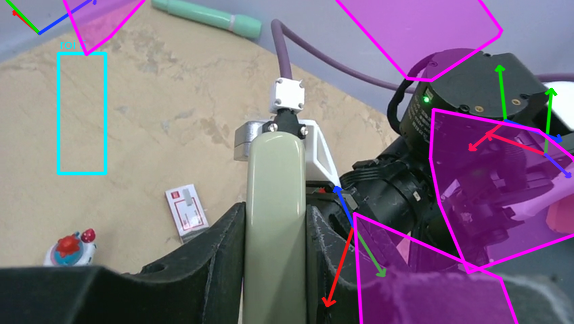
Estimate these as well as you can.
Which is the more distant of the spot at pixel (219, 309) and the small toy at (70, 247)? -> My answer is the small toy at (70, 247).
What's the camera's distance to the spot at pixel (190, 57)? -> About 0.574 meters.
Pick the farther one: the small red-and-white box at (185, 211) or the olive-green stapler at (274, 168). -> The small red-and-white box is further.
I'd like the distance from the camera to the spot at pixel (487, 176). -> Roughly 0.219 meters from the viewpoint.
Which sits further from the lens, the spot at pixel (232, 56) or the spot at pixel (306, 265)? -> It's the spot at pixel (232, 56).
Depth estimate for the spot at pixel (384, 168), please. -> About 0.211 meters.
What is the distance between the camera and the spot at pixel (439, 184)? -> I'd say 0.213 meters.
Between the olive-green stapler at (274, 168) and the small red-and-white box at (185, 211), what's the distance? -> Just about 0.296 meters.
